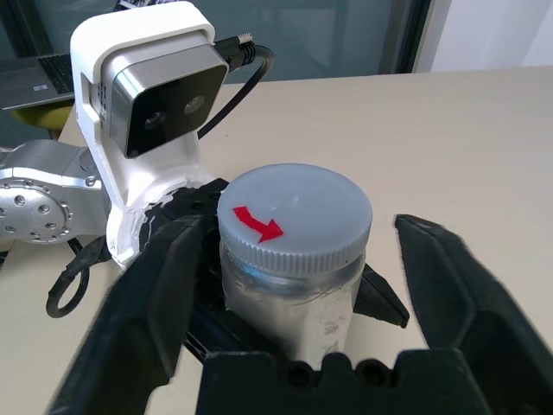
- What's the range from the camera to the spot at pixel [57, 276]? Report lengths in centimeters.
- 29.7 centimetres
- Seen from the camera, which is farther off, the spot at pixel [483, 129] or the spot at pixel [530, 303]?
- The spot at pixel [483, 129]
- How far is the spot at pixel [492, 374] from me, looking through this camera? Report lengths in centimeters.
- 7.4 centimetres
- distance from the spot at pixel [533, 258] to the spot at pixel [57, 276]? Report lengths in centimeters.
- 42.3 centimetres
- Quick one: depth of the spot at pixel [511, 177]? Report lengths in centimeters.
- 40.9 centimetres
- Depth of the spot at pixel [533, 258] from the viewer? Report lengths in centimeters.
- 30.6 centimetres
